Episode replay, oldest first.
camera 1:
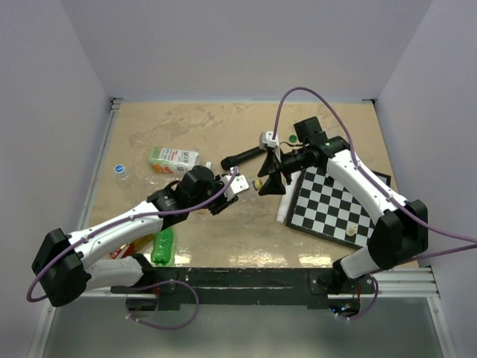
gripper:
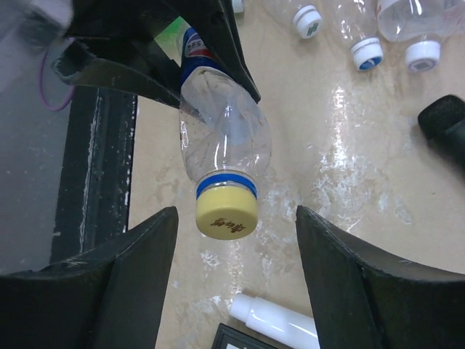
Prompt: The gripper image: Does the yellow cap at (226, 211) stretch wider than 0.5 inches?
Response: Yep.

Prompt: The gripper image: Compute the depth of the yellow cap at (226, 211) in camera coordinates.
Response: ~5.0 inches.

